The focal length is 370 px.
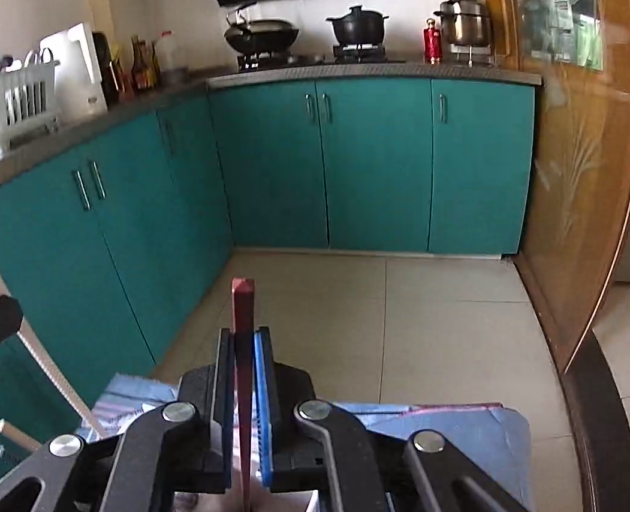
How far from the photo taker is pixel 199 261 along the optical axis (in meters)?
1.28

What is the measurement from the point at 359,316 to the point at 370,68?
0.85 metres

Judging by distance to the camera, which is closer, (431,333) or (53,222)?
(53,222)

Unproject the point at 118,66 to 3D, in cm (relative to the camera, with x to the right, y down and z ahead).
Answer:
(-75.5, -76.9, 118.6)

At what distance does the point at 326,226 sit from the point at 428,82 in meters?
0.70

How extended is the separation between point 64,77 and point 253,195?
2.945 ft

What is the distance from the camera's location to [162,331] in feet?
3.47

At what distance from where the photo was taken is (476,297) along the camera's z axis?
130.1cm

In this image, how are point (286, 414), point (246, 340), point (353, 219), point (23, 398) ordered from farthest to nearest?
point (353, 219) > point (23, 398) > point (246, 340) > point (286, 414)

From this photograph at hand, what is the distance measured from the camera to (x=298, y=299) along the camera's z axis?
134.5 cm

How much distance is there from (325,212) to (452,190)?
51.9 cm

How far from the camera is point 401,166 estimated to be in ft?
4.35

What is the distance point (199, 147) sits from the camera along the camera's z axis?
1.25 metres

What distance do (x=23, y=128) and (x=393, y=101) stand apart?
113.1cm

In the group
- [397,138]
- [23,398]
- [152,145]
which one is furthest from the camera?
[397,138]

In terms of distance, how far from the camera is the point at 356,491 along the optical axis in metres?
0.06

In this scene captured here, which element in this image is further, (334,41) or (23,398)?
(334,41)

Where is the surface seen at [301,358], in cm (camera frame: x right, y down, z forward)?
(-3.4, 31.5, 110.6)

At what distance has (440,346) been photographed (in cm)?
111.7

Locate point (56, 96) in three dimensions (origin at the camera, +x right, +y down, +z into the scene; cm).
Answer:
(-61.5, -39.7, 67.8)

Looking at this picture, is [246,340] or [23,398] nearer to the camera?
[246,340]

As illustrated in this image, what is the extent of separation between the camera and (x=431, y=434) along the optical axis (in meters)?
0.07

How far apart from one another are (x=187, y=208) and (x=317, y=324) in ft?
1.93
